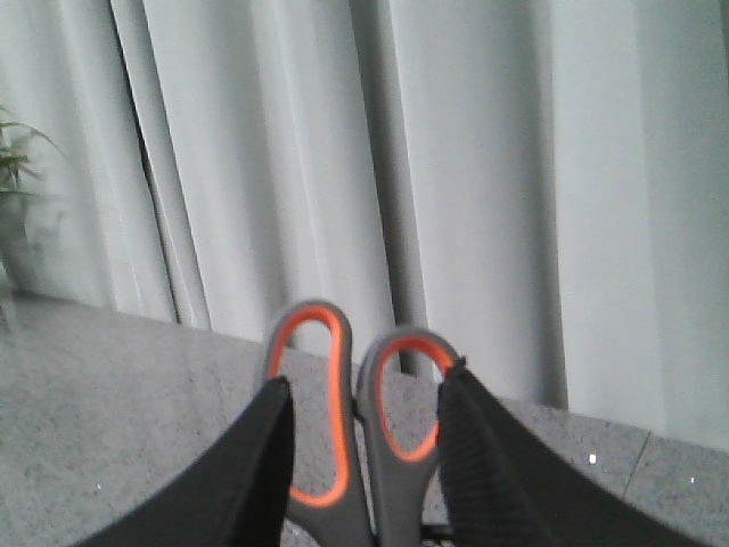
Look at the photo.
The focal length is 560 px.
A string stretched from the point at (660, 100) to the point at (558, 241) would measure 11.8 cm.
A string stretched from the point at (100, 214) to the point at (502, 49) would measure 60.0 cm.
A string stretched from the point at (70, 170) to the point at (624, 486) would measure 78.2 cm.
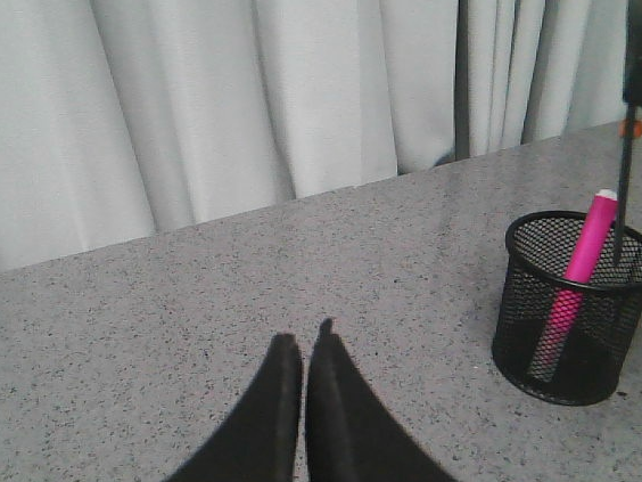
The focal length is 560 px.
A string stretched from the point at (462, 48) to the point at (186, 267) would measure 40.1 cm.
A string stretched from the point at (171, 189) to the point at (145, 194) would measure 3.2 cm.
A string stretched from the point at (81, 276) to the point at (115, 405) would measure 16.5 cm.
